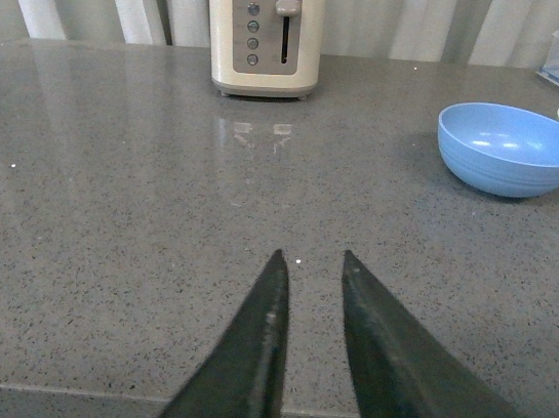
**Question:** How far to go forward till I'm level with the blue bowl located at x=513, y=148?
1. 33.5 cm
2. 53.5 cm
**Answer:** 1. 33.5 cm

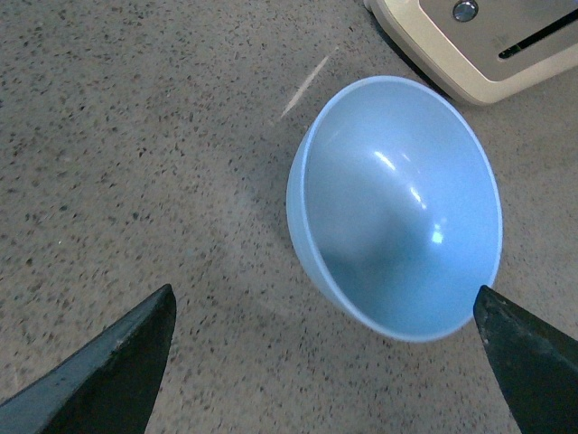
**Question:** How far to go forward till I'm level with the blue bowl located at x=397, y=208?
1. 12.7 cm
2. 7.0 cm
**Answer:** 1. 12.7 cm

